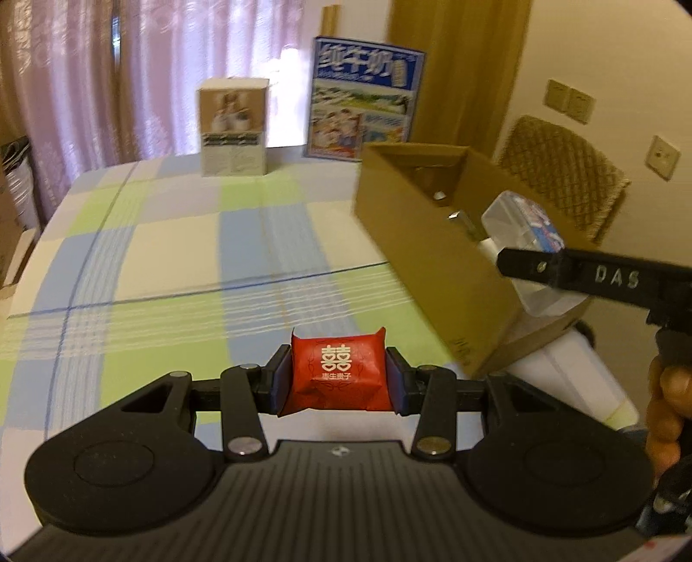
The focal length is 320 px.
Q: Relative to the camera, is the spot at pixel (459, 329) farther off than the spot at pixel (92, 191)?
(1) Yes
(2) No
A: (2)
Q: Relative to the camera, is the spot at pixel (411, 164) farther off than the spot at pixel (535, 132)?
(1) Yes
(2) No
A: (2)
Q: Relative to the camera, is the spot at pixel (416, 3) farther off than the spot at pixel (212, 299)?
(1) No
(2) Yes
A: (2)
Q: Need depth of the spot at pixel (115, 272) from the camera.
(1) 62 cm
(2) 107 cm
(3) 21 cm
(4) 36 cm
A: (4)
